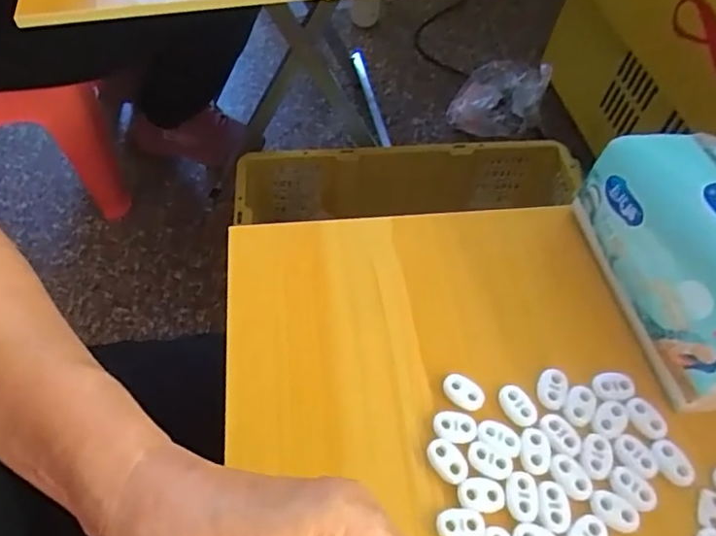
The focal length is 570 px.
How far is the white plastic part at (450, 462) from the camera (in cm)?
29.5
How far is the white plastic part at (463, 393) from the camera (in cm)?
31.6
